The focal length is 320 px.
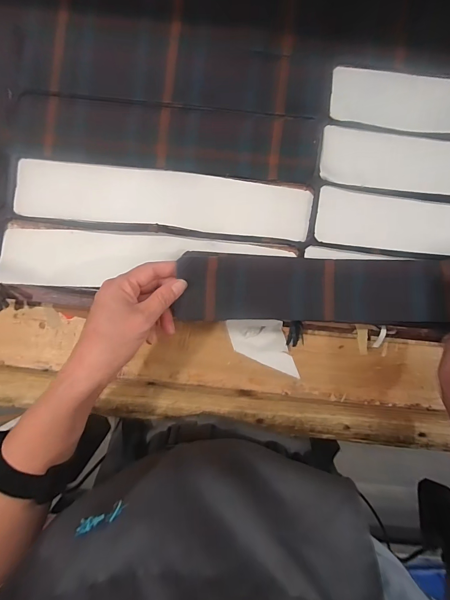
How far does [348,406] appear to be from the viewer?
434 millimetres

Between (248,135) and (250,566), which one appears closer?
(250,566)

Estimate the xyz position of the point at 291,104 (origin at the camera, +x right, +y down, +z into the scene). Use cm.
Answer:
(8.1, -23.9, 36.2)

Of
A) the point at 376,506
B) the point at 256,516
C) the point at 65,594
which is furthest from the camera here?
the point at 376,506

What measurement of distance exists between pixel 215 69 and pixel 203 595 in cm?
47.0

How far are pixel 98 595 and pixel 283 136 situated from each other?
1.398ft

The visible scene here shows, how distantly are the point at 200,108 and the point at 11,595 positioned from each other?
44.9 cm

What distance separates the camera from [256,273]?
14.58 inches

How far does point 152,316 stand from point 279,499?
183 mm

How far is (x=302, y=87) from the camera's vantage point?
362mm

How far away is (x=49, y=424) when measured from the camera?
275 millimetres

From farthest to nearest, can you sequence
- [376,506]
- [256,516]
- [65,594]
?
[376,506] → [256,516] → [65,594]

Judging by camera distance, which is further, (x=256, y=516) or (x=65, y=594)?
(x=256, y=516)

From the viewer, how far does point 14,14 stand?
13.48 inches

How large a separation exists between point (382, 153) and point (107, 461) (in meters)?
0.526

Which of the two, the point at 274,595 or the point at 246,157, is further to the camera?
the point at 246,157

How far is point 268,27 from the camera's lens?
34.9 centimetres

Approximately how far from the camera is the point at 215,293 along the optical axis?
36.0 centimetres

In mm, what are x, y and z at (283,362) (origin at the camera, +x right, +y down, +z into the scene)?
(78, 81, 437)

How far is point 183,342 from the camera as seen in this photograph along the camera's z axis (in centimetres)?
43.7

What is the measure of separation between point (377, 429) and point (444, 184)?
323 mm

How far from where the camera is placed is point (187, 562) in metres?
0.209

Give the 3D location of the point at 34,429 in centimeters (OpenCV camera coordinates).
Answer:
(-16.0, 10.6, 27.6)
